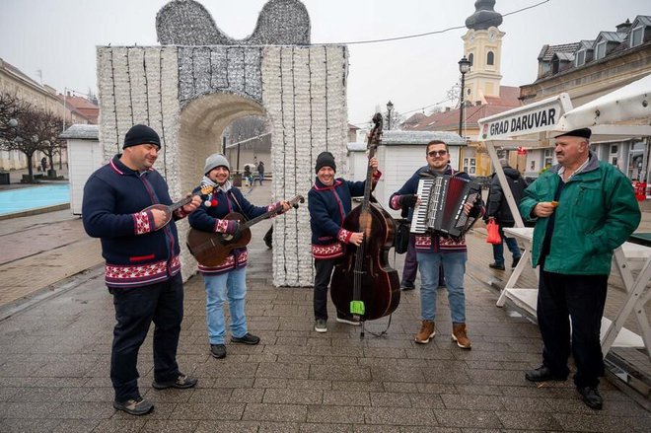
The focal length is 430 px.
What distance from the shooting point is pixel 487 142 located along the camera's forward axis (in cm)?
497

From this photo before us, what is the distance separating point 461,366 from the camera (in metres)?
3.67

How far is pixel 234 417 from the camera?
2889 millimetres

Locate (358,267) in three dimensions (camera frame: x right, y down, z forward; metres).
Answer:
(0.30, 0.47, 3.90)

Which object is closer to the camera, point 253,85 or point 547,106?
point 547,106

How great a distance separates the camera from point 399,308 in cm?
518

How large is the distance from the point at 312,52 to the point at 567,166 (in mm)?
3523

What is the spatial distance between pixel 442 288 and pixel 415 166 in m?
6.44

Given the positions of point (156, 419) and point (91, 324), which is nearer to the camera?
point (156, 419)

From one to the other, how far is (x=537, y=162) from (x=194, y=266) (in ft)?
96.0

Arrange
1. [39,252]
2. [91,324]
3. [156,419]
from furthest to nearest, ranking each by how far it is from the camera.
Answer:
[39,252]
[91,324]
[156,419]

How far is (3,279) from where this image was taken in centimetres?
644

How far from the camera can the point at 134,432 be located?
8.94 feet

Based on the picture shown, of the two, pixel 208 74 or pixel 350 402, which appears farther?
pixel 208 74

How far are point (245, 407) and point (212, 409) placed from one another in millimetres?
224

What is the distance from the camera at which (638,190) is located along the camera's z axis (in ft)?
53.7

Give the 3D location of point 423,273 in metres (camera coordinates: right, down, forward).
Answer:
(0.93, 0.54, 4.05)

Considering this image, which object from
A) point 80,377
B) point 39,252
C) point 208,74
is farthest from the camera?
point 39,252

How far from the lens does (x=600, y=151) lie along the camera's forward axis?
78.9 ft

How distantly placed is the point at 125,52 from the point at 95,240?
6.03 metres

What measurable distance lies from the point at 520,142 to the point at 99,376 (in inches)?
186

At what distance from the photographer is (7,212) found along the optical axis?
14336 mm

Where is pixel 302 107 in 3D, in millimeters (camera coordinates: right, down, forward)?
(-306, -1448, 5660)
